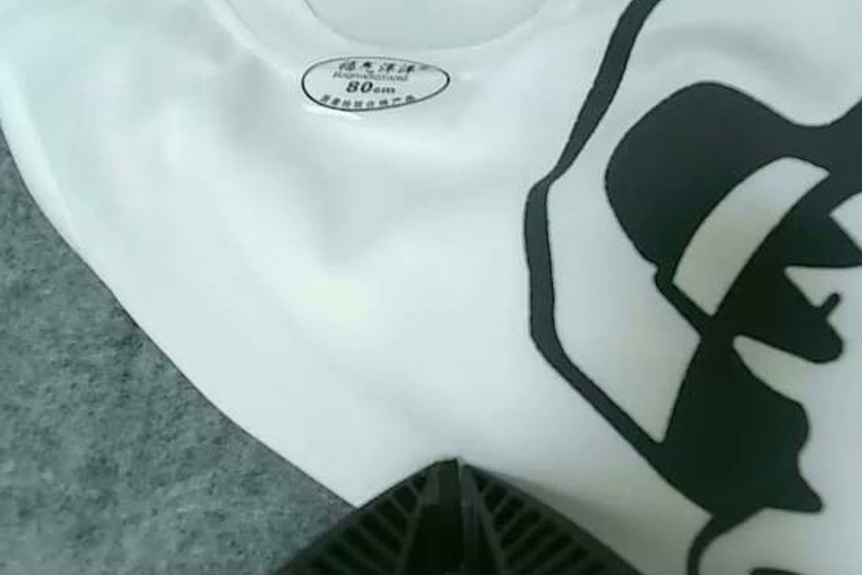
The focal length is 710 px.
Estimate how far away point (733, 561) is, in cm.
12.1
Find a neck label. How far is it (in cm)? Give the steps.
Position in the image: (374, 82)
Edge pixels: (301, 84), (446, 84)
Apparent size = 446 - 301 = 145 px
Actual size ≈ 3.2 cm
Depth = focal length × actual size / apparent size = 710 × 3.2 / 145 = 15.7 cm
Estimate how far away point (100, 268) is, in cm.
15.4
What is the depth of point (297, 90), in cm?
15.7
